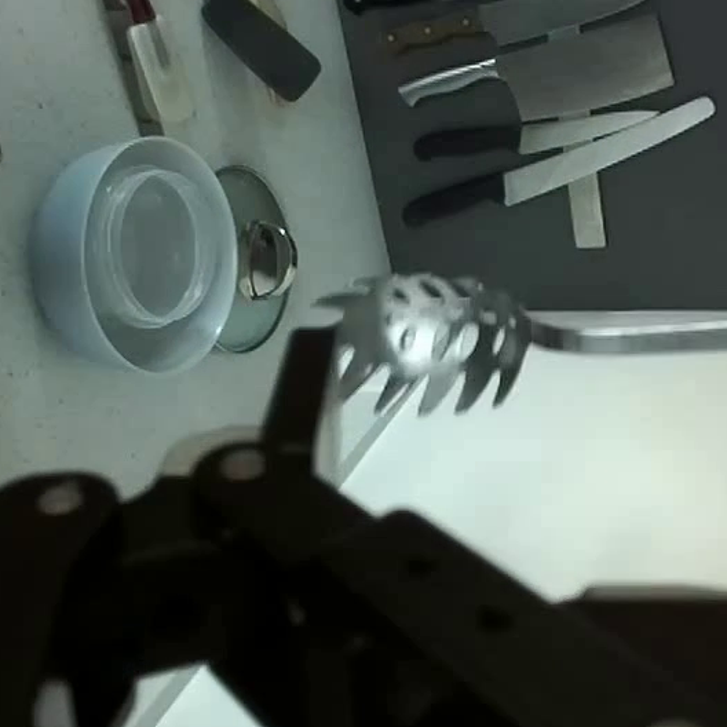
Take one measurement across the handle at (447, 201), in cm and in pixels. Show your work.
True span ≈ 13.0 cm
Endpoints: (402, 214), (504, 186)
Span in pixels = √((504 - 402)² + (214 - 186)²) = 106 px
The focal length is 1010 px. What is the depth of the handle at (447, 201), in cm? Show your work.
Distance = focal length × true span / span in pixels = 1010 × 13.0 / 106 = 123.9 cm
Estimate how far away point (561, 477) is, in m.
0.88
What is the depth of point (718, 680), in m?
0.09
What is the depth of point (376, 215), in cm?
121.1
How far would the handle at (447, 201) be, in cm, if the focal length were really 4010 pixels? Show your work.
Distance = focal length × true span / span in pixels = 4010 × 13.0 / 106 = 491.8 cm
